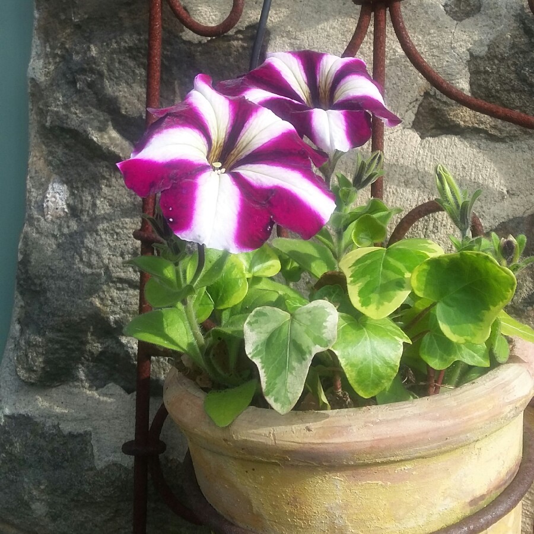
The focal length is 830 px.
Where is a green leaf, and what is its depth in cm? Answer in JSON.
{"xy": [288, 347], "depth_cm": 36.2}
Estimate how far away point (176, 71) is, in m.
0.519
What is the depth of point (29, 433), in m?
0.541
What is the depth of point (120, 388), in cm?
54.3
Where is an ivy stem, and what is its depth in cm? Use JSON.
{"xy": [336, 374], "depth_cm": 40.3}
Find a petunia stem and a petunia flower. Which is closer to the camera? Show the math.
Petunia stem: pixel (194, 324), depth ≈ 39.8 cm
Petunia flower: pixel (228, 172), depth ≈ 35.3 cm
Depths: 35.3 < 39.8
Closer: petunia flower
